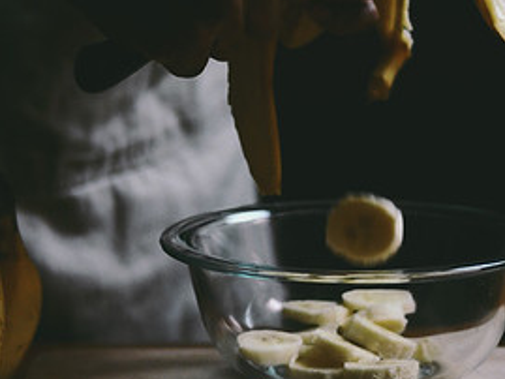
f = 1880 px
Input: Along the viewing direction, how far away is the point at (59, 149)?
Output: about 998 millimeters
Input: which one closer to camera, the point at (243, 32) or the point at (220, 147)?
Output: the point at (243, 32)
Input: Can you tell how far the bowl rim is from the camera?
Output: about 792 millimeters
